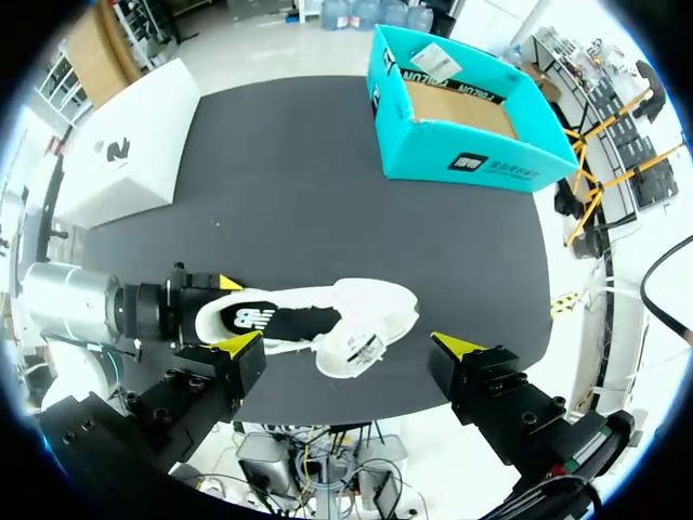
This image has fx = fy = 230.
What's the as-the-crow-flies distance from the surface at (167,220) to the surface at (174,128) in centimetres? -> 18.9 cm
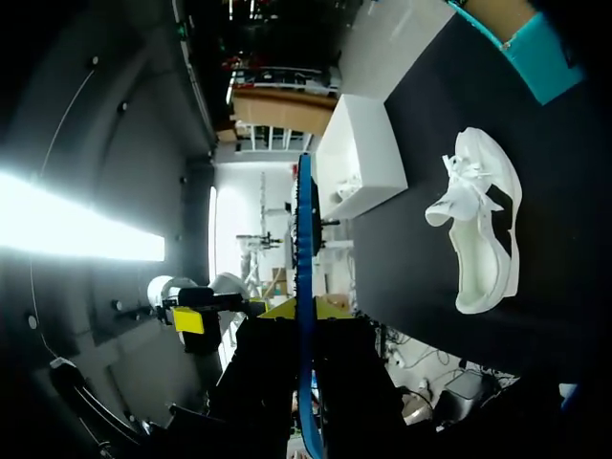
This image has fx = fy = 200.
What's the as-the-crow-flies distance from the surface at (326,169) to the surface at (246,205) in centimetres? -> 407.1 cm
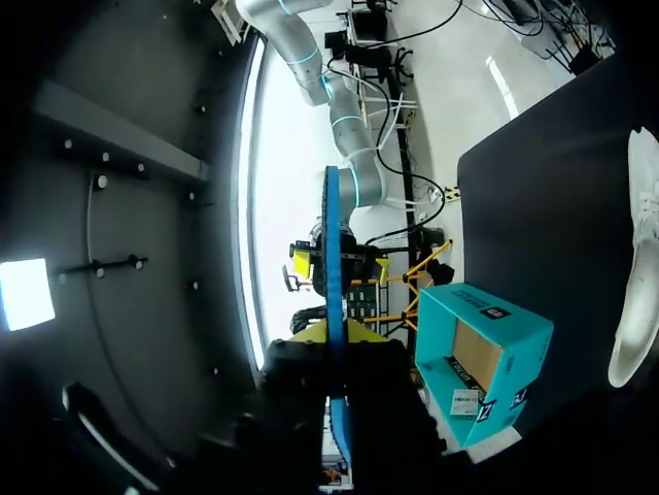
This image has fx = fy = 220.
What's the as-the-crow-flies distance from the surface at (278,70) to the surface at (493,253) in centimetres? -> 433.7 cm
